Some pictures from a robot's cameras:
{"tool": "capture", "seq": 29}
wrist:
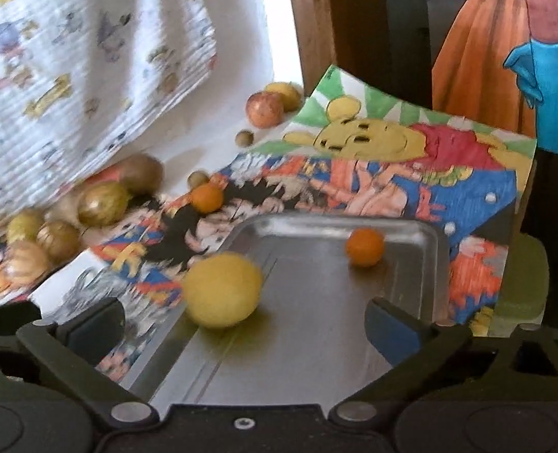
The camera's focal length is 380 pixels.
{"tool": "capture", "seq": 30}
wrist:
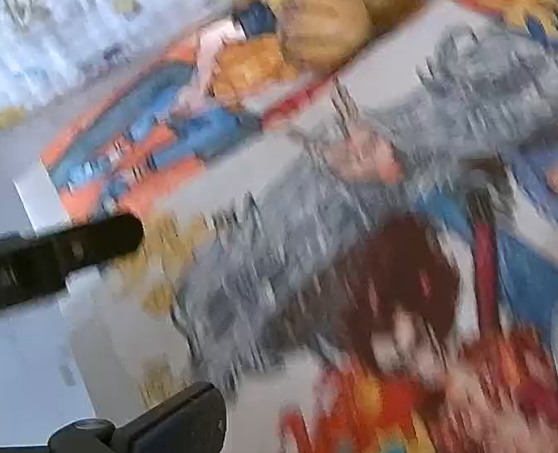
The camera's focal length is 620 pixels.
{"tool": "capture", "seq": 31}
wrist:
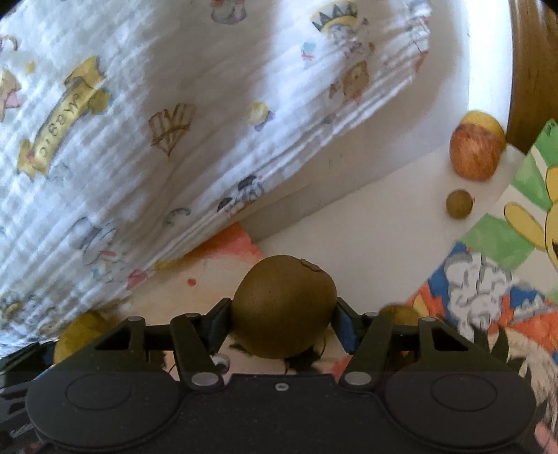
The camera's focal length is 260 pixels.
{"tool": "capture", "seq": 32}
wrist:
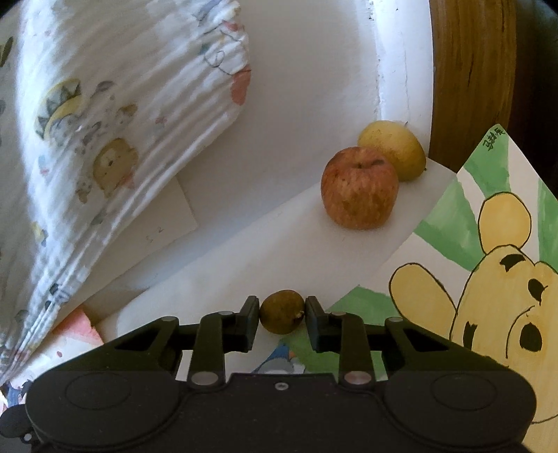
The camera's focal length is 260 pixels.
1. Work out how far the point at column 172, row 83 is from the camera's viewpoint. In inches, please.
4.7 inches
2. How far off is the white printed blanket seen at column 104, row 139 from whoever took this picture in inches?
4.4 inches
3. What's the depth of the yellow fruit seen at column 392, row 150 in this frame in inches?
8.1 inches
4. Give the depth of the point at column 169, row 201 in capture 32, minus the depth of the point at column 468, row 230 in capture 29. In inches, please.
-5.3 inches
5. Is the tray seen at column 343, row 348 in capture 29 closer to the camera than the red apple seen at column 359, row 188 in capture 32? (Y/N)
N
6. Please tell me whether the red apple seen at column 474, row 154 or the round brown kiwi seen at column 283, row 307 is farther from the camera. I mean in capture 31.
the red apple
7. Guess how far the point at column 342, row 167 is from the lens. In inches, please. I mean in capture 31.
9.0 inches
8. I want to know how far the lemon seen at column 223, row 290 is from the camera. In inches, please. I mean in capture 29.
10.6 inches
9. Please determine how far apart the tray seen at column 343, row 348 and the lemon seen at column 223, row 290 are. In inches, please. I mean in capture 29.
3.8 inches
